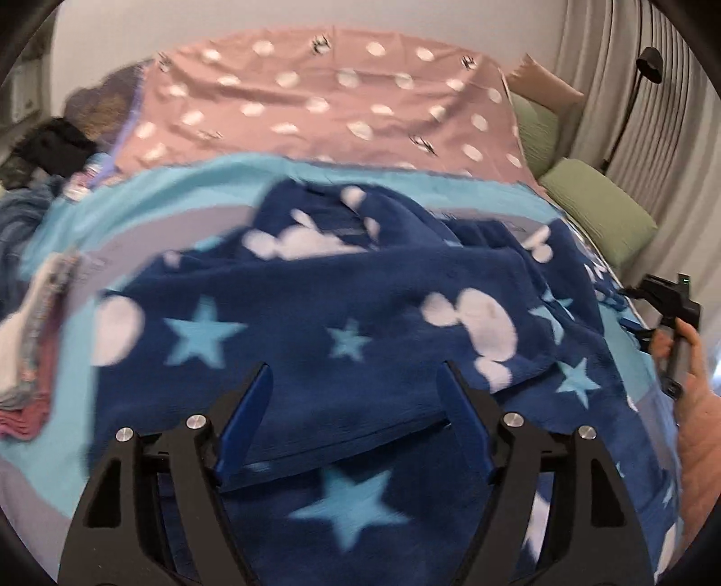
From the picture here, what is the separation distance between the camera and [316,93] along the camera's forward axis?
713mm

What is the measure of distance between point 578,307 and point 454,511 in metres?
0.238

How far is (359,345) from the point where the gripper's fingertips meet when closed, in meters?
0.032

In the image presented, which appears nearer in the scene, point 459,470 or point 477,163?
point 459,470

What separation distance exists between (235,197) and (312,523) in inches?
19.35

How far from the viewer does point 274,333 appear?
15.9 cm

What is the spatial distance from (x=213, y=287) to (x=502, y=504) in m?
0.191

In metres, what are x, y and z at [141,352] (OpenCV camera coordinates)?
(-0.141, 0.038, 0.139)

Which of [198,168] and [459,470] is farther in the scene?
[198,168]

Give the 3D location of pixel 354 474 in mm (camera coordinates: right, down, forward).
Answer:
(-1, 96, 125)

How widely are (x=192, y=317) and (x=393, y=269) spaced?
14.1 cm

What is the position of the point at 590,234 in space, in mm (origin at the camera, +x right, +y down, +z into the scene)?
(842, -215, 722)

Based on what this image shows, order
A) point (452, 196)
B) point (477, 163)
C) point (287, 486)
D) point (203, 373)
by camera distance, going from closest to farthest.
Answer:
point (287, 486), point (203, 373), point (452, 196), point (477, 163)

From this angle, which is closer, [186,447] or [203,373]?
[186,447]

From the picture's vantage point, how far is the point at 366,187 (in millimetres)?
311

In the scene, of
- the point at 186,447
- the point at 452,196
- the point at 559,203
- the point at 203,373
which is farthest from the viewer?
the point at 559,203

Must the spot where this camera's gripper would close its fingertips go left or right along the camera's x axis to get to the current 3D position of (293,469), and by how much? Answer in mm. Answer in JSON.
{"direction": "left", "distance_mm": 31}

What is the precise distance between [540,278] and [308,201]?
0.261 meters

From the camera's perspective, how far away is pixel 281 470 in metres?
0.112

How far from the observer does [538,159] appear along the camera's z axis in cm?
95.4

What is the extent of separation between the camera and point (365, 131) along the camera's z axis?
25.74 inches

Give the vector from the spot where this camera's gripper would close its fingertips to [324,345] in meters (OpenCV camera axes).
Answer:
(-0.019, -0.005, 0.027)

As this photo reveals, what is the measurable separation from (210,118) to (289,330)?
2.644ft

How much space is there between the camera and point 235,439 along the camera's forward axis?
7.1 cm

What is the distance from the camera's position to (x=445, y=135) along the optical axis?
76.6 cm

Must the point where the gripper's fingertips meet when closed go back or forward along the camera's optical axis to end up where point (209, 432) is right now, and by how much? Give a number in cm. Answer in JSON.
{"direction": "back", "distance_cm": 6.4}

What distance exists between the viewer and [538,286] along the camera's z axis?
240 mm
